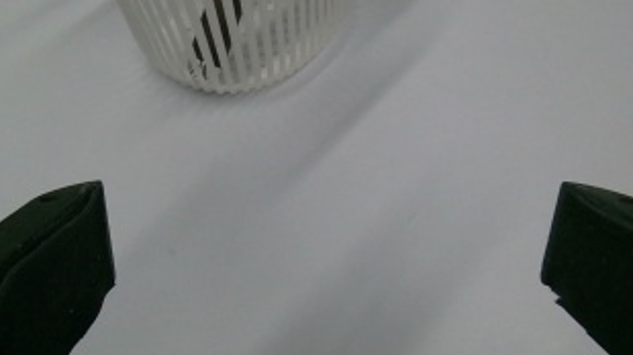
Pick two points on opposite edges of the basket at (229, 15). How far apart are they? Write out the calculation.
Actual size ≈ 11.0 cm
Edge pixels: (127, 22), (339, 22)
Size in pixels = 339 − 127 = 212 px
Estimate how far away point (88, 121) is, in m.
0.233
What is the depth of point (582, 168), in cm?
21.3
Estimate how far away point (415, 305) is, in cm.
18.6
